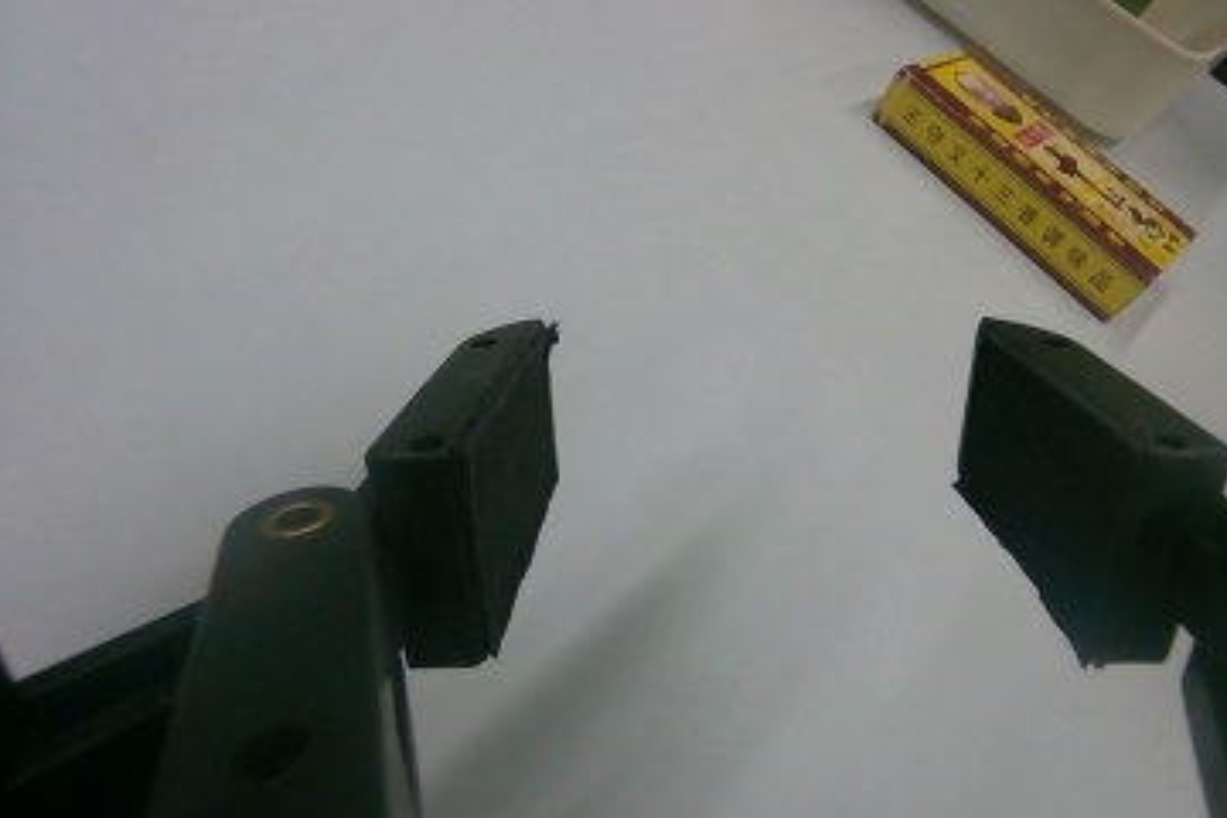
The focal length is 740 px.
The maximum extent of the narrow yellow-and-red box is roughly 118 millimetres.
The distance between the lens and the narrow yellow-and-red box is 258 millimetres.
